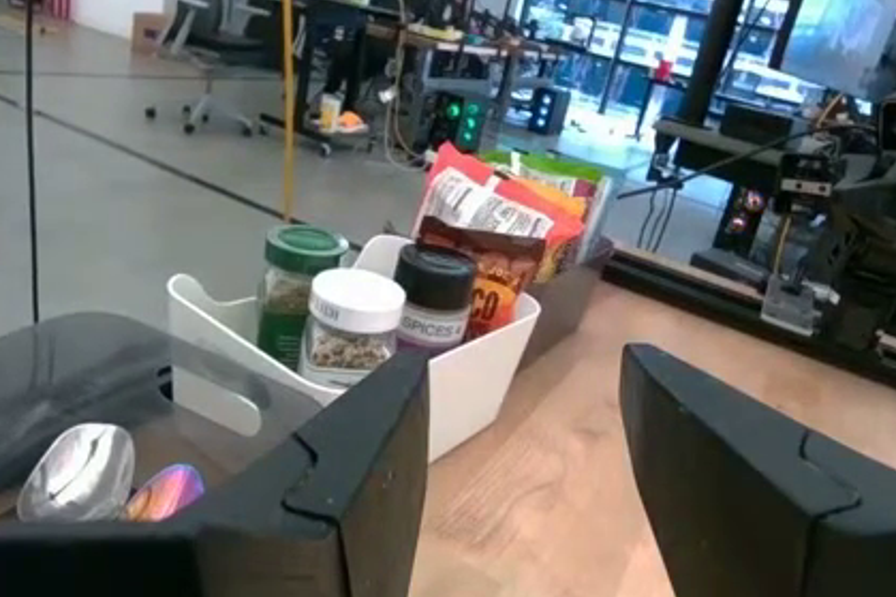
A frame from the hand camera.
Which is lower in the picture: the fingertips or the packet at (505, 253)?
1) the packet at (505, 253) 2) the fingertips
2) the fingertips
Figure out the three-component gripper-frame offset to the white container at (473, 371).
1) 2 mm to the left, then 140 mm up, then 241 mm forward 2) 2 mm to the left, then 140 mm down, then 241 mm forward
2) 2 mm to the left, then 140 mm down, then 241 mm forward
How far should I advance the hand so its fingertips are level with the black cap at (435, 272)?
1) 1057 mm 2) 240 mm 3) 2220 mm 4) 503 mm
2) 240 mm
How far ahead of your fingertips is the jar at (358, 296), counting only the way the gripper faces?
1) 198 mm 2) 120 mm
1) 198 mm
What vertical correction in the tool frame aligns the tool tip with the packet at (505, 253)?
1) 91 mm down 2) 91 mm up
1) 91 mm down
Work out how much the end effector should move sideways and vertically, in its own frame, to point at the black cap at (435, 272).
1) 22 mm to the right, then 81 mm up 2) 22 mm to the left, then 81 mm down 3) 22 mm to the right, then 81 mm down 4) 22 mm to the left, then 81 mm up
2) 22 mm to the left, then 81 mm down
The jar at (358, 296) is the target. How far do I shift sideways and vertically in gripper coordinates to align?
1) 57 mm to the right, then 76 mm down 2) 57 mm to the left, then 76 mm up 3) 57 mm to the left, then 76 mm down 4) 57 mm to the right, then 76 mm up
3) 57 mm to the left, then 76 mm down
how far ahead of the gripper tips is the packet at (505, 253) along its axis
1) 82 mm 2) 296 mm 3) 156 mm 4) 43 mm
2) 296 mm
